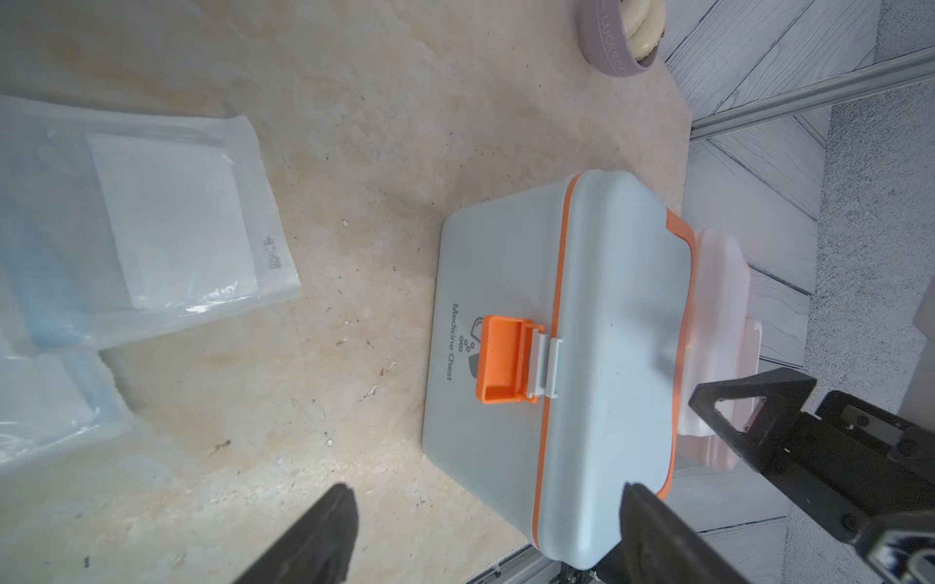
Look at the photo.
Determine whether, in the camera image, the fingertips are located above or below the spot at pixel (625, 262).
below
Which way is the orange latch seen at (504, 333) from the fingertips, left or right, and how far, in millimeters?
right 15 millimeters
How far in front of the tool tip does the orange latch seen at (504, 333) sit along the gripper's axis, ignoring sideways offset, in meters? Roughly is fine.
about 0.09 meters
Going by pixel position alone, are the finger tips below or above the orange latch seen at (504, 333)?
below
